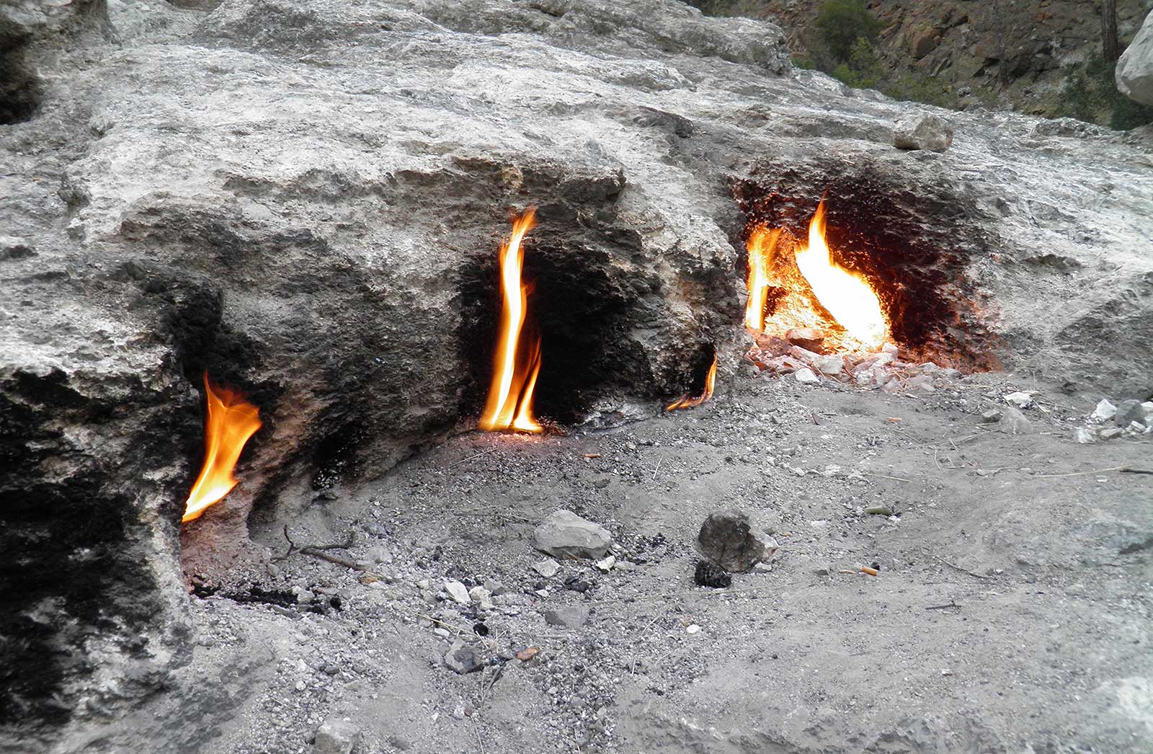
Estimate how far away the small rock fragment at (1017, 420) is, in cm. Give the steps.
Edges: (998, 422), (1031, 422)
Physical size ~ 16.6 cm
Size in pixels = 1031 - 998 = 33 px
Focal length ~ 820 px
Distance from the camera = focal length * physical size / size in pixels = 820 * 16.6 / 33 = 412.5 cm
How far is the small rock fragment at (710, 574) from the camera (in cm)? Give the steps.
Edges: (693, 576), (731, 576)
Physical size ~ 15.4 cm
Size in pixels = 731 - 693 = 38 px
Distance from the camera = focal length * physical size / size in pixels = 820 * 15.4 / 38 = 332.3 cm
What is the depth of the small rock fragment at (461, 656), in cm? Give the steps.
Edges: (448, 650), (482, 668)
Physical size ~ 13.4 cm
Size in pixels = sqrt((482 - 448)**2 + (668 - 650)**2) = 38 px
Distance from the camera = focal length * physical size / size in pixels = 820 * 13.4 / 38 = 289.2 cm
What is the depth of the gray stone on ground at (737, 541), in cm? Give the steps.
Edges: (709, 514), (763, 561)
Physical size ~ 29.7 cm
Size in pixels = sqrt((763 - 709)**2 + (561 - 514)**2) = 72 px
Distance from the camera = focal length * physical size / size in pixels = 820 * 29.7 / 72 = 338.2 cm
